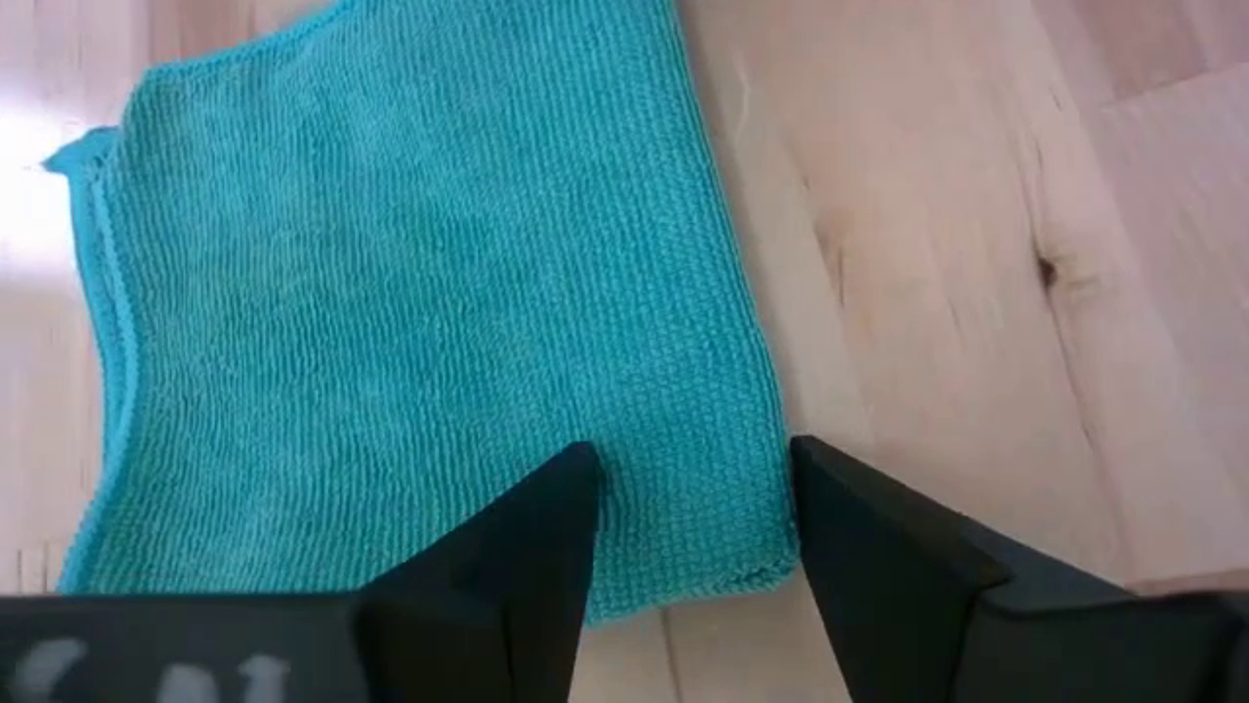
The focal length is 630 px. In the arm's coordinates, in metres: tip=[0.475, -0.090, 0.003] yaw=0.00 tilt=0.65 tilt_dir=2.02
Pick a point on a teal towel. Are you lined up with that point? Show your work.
Teal towel: at (414, 282)
Going straight down, the gripper lands at: (688, 468)
Error right in the image: about -0.053 m
Error up in the image: about 0.037 m
Image right, in the arm's axes = (cos(yaw), sin(yaw)) = (cos(0.00), sin(0.00)) = (1.000, 0.000)
Image up, in the arm's axes = (-sin(yaw), cos(yaw)) = (0.000, 1.000)
Move = error right * image right + error up * image up = -0.053 * (1.000, 0.000) + 0.037 * (0.000, 1.000) = (-0.053, 0.037) m
Target = tip + move = (0.475, -0.090) + (-0.053, 0.037) = (0.422, -0.053) m
Distance to move = sqrt((-0.053)^2 + 0.037^2) = 0.065 m
Lined up (within 0.02 m)? 0.065 >= 0.02, so no
